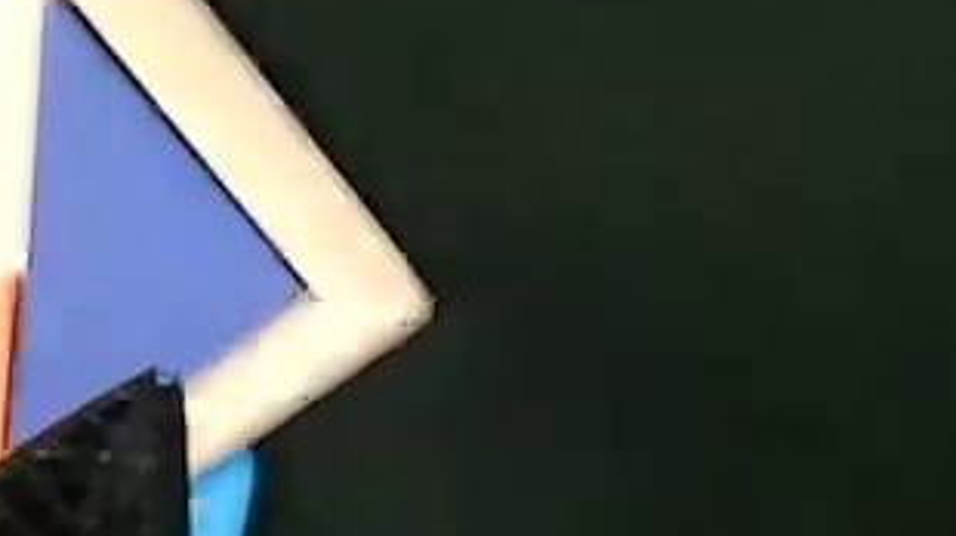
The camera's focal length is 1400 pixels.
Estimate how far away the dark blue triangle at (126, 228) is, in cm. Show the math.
Physical size ≈ 2.9 cm
Opposite edges: (36, 221), (267, 241)
Size in pixels = √((267 - 36)² + (241 - 221)²) = 232 px
Depth = focal length · physical size / size in pixels = 1400 · 2.9 / 232 = 17.5 cm
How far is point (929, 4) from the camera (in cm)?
17.9
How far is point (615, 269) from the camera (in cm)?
18.8
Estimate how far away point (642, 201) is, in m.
0.18
